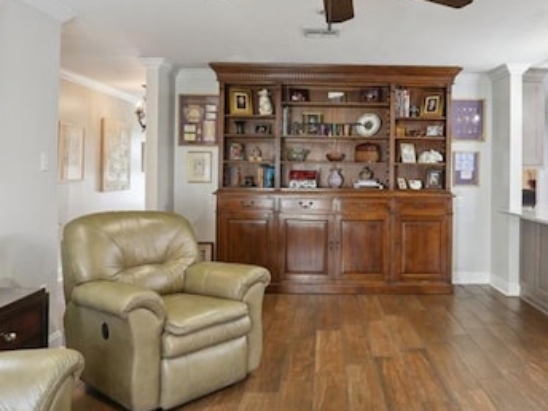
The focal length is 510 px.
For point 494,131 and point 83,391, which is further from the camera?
point 494,131

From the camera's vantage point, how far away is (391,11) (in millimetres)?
3329

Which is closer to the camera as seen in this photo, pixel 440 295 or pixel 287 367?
pixel 287 367

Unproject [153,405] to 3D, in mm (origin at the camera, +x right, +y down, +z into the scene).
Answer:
(-576, 979, 2727)

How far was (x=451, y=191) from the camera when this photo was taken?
5.24 meters

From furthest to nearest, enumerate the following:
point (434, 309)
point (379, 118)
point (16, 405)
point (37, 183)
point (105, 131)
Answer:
point (105, 131) > point (379, 118) > point (434, 309) > point (37, 183) > point (16, 405)

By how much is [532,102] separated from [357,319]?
2973 millimetres

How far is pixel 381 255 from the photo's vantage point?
521 cm

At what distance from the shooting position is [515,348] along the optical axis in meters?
3.50

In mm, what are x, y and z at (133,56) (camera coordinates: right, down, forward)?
(-1345, -1458, 5120)

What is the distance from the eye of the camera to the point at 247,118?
18.1ft

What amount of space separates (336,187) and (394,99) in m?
1.11

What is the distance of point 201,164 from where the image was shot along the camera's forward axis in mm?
5723

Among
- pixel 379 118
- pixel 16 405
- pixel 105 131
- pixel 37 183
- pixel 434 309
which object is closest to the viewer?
pixel 16 405

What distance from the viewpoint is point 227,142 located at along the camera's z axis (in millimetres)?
5605

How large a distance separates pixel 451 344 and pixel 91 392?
7.63ft

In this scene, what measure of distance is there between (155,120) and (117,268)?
2.38m

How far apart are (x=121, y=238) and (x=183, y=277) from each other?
449 mm

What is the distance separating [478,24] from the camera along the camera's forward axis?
353 centimetres

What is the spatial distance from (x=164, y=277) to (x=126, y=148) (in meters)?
4.98

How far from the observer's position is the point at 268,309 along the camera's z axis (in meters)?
4.70

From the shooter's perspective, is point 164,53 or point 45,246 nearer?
point 45,246

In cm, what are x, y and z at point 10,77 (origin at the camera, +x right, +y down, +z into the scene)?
(-154, -77, 324)
